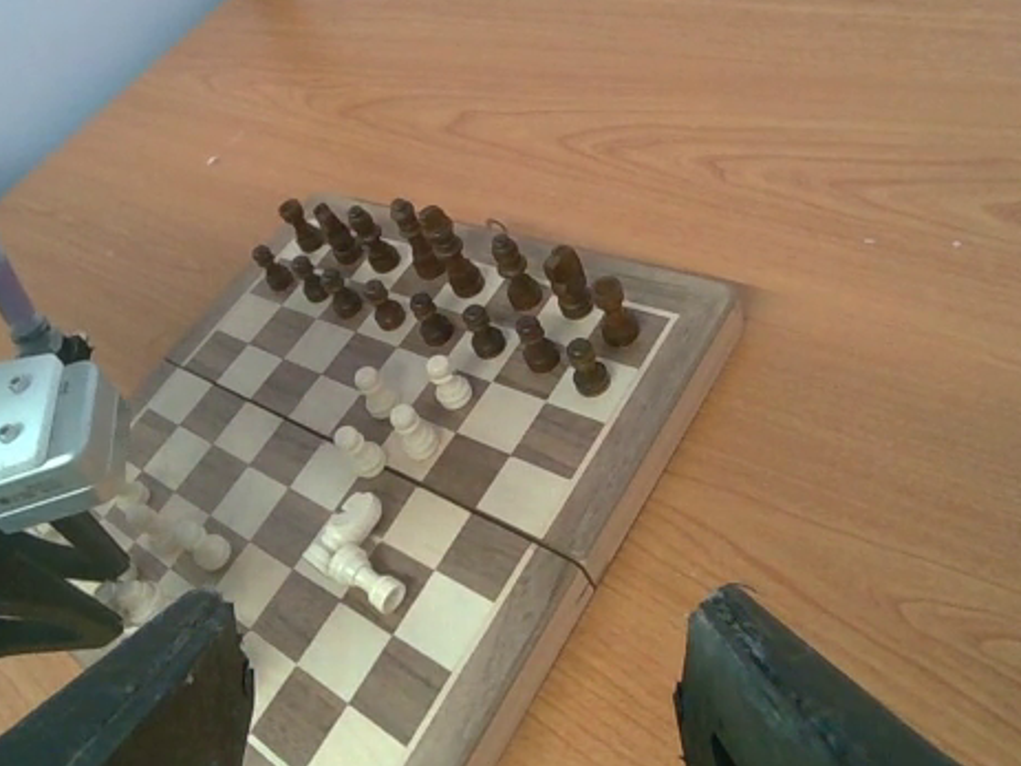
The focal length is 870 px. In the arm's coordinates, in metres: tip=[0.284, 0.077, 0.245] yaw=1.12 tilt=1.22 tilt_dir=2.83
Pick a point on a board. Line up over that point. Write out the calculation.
Board: at (387, 716)
Where the gripper would land: below the picture
Offset right in the picture ≈ -0.107 m
Offset up in the picture ≈ 0.070 m
Picture right, in the arm's axes = (cos(yaw), sin(yaw)) = (cos(1.12), sin(1.12)) = (0.436, 0.900)
Picture up, in the arm's axes = (-sin(yaw), cos(yaw)) = (-0.900, 0.436)
Move = offset right × picture right + offset up × picture up = -0.107 × (0.436, 0.900) + 0.070 × (-0.900, 0.436) = (-0.110, -0.066) m
New position = tip + move = (0.284, 0.077) + (-0.110, -0.066) = (0.174, 0.011) m
Length of the move = √((-0.110)² + (-0.066)²) = 0.128 m
Already lined up (within 0.02 m)? 0.128 ≥ 0.02, so no
